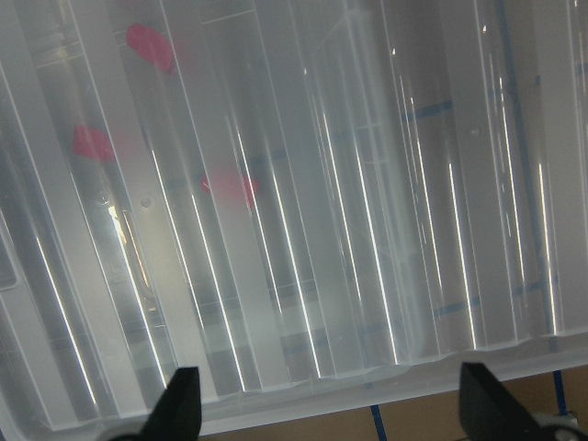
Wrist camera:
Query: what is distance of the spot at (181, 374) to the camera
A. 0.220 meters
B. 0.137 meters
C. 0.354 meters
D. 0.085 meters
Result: B
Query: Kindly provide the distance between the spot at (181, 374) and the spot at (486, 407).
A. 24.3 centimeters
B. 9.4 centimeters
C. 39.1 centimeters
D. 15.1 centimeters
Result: B
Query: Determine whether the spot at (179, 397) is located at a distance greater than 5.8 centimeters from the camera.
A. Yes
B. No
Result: A
